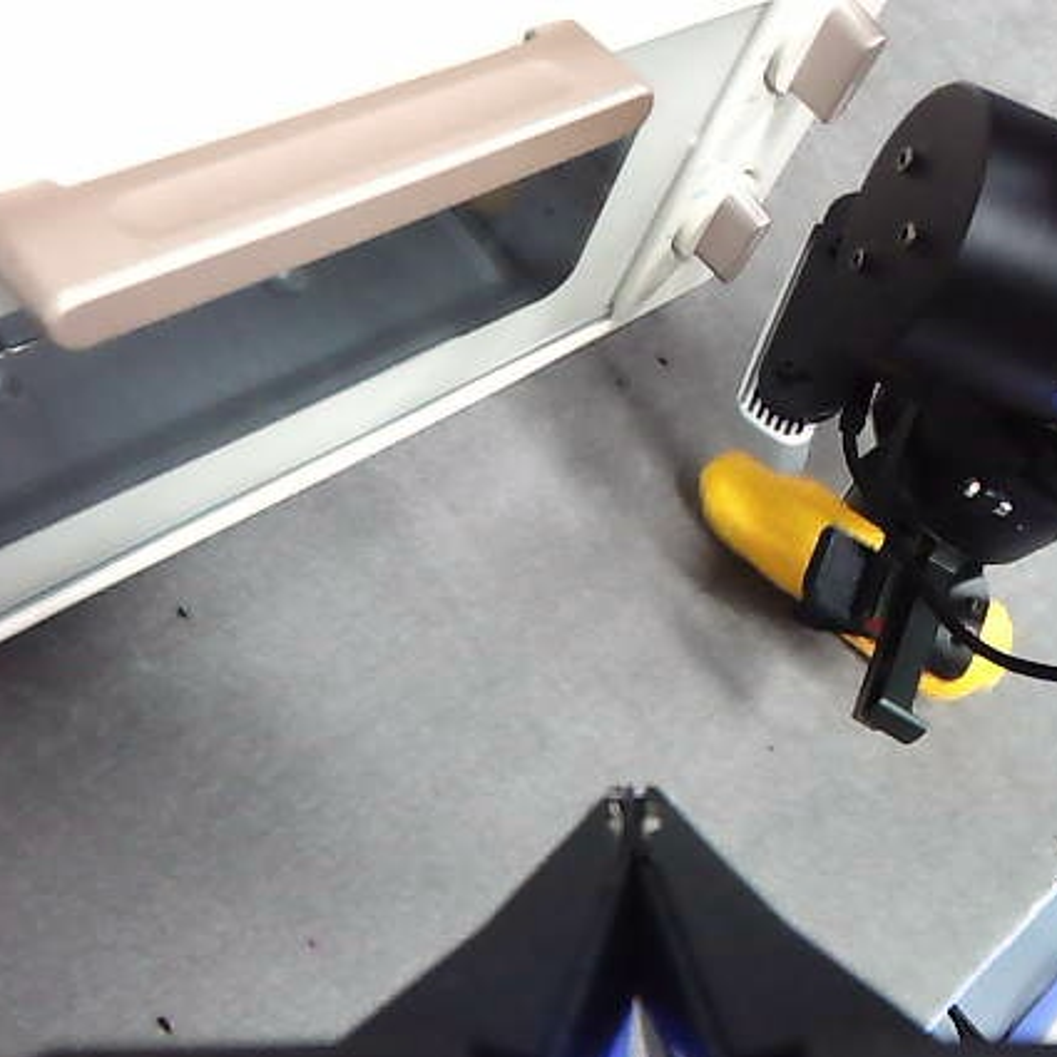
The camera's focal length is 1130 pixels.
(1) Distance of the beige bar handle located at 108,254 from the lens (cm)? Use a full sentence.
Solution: From the viewpoint of this photo, the beige bar handle located at 108,254 is 18.0 centimetres away.
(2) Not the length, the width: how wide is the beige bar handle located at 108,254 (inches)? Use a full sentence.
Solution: The width across the beige bar handle located at 108,254 works out to 1.0 inches.
